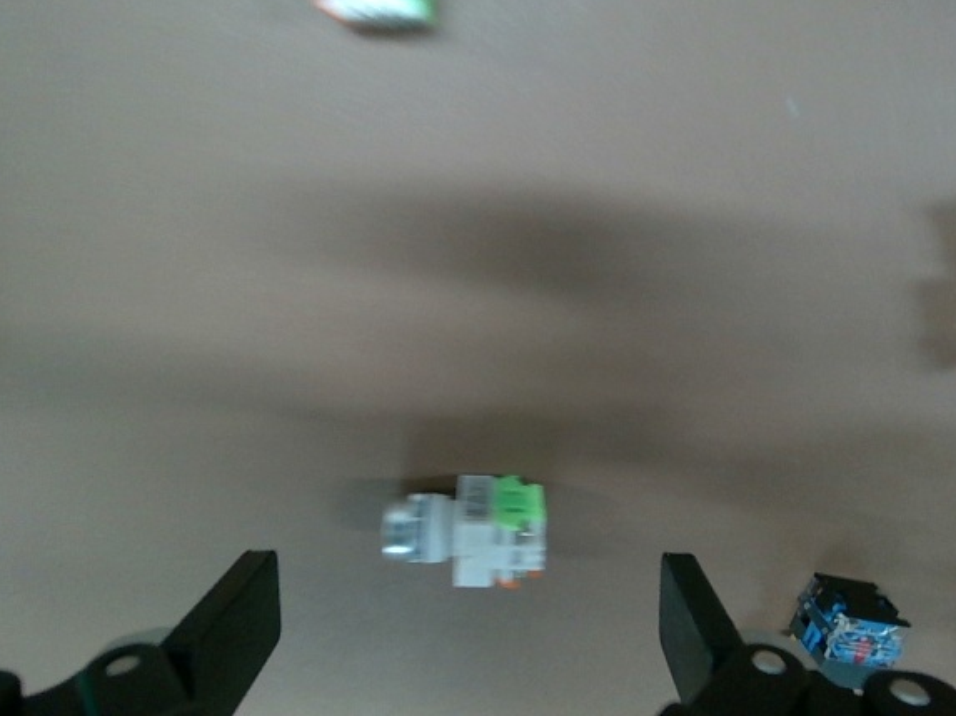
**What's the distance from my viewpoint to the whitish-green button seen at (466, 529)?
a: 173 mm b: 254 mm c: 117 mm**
b

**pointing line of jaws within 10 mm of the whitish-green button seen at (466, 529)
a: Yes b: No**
b

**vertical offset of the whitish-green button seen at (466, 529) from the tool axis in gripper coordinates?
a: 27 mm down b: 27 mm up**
a

